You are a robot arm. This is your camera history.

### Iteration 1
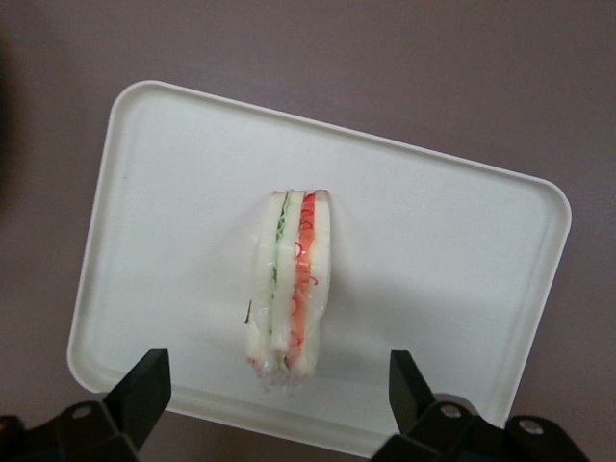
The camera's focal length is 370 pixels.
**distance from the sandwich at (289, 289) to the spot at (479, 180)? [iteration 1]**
183 mm


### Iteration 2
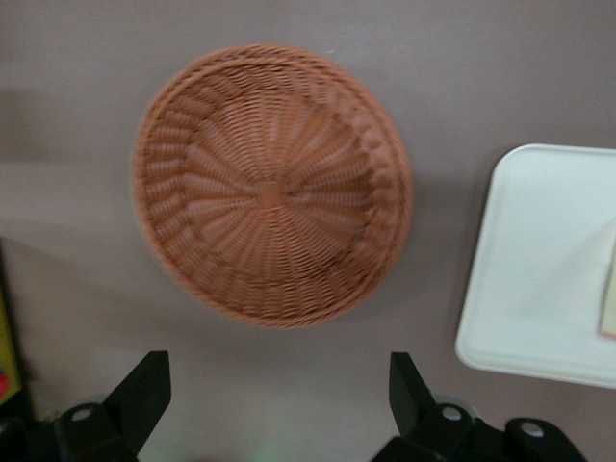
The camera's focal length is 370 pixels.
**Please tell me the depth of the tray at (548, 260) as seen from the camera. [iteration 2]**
405 mm

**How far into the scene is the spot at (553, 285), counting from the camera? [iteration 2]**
413 mm

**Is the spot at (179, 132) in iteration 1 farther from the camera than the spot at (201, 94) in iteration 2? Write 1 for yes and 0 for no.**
0

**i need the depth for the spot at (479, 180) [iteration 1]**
305 mm

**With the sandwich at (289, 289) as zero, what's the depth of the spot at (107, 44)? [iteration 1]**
57 mm

